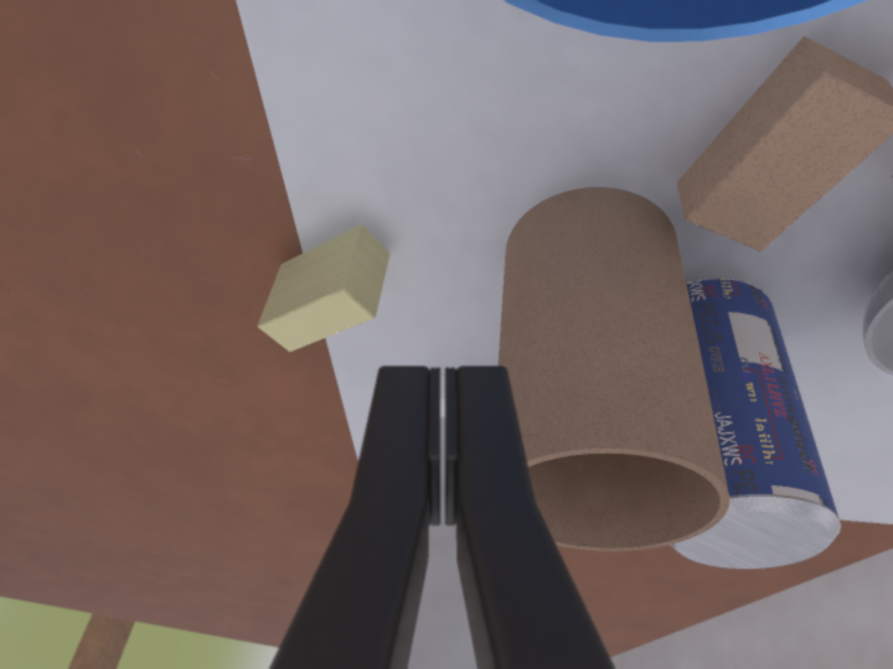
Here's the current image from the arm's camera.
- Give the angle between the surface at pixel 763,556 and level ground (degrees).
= 0
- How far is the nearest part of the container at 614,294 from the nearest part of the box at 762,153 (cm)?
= 1.4
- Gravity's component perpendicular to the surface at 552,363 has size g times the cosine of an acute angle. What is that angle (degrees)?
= 90
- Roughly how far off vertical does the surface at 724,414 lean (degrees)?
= 0
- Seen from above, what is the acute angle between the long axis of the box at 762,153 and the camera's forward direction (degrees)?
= 17
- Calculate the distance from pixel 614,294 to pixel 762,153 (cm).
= 7.2
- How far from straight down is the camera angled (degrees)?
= 51
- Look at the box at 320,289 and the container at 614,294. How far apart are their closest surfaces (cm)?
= 5.8
